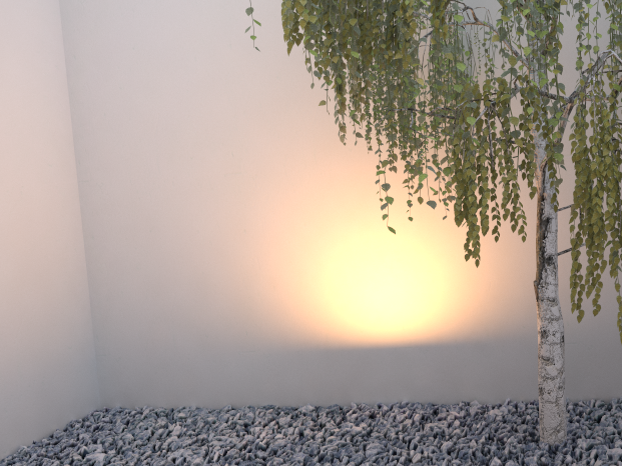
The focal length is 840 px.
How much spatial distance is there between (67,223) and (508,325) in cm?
219

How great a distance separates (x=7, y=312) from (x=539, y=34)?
267 cm

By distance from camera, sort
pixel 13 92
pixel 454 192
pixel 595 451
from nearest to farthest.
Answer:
pixel 595 451 < pixel 454 192 < pixel 13 92

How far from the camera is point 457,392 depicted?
157 inches

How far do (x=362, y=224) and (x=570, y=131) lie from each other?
1.07 metres

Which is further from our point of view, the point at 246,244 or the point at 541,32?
the point at 246,244

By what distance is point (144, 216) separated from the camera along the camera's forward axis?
4463 millimetres

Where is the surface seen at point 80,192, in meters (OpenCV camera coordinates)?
(-1.09, -0.19, 4.57)

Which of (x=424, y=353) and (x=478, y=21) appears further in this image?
(x=424, y=353)

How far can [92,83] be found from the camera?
449 centimetres

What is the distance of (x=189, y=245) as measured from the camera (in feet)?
14.4

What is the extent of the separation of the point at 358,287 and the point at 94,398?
1.48 meters

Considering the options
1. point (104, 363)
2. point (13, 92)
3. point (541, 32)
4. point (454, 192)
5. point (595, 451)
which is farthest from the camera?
point (104, 363)

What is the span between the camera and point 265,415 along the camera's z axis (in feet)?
13.7

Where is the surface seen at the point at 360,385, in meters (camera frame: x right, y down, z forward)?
(0.25, 0.74, 4.15)

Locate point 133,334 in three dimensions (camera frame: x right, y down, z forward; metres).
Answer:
(-0.84, 0.51, 4.55)

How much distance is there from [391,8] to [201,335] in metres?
2.41

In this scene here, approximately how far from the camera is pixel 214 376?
442cm

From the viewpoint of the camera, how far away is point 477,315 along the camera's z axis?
3.91 meters

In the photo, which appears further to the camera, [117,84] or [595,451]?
[117,84]

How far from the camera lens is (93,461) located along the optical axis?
380 cm

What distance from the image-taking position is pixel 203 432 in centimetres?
409

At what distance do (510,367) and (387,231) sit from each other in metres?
0.88
